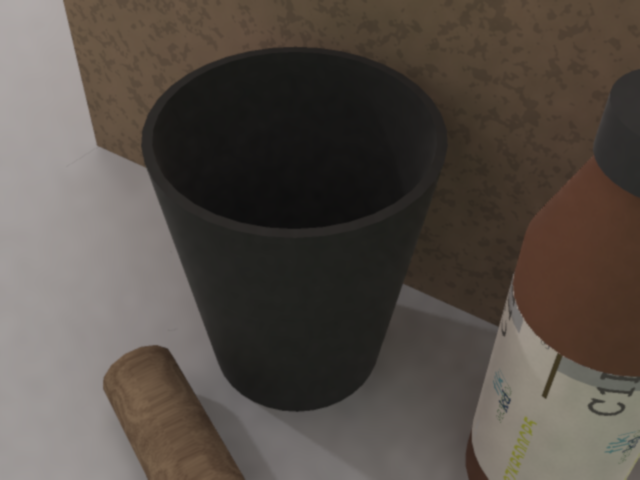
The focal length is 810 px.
Operator: The spot at pixel <232, 38> vs the spot at pixel <585, 262>, which is nearer the lens? Answer in a sentence.
Robot: Out of the spot at pixel <232, 38> and the spot at pixel <585, 262>, closest to the camera is the spot at pixel <585, 262>.
Operator: Need the closer of the spot at pixel <554, 440> and the cup at <295, 173> to the camera. Answer in a sentence.
Robot: Out of the spot at pixel <554, 440> and the cup at <295, 173>, closest to the camera is the spot at pixel <554, 440>.
Operator: Can you tell how far the spot at pixel <404, 78> is from the camera? Answer in metres. Answer in a sentence.
Robot: The depth of the spot at pixel <404, 78> is 0.244m.
Operator: The spot at pixel <554, 440> to the cup at <295, 173>, how far? Answer in metres. Answer in a sentence.
Robot: The vector from the spot at pixel <554, 440> to the cup at <295, 173> has a length of 0.125m.
Operator: What's the camera depth reading for the spot at pixel <582, 412>? Answer in metres. Answer in a sentence.
Robot: Relative to the camera, the spot at pixel <582, 412> sits at a depth of 0.196m.
Operator: I want the one farther from the camera, the spot at pixel <546, 448> or the spot at pixel <420, 345>. Answer in a sentence.
Robot: Depth comparison of the spot at pixel <546, 448> and the spot at pixel <420, 345>: the farther is the spot at pixel <420, 345>.
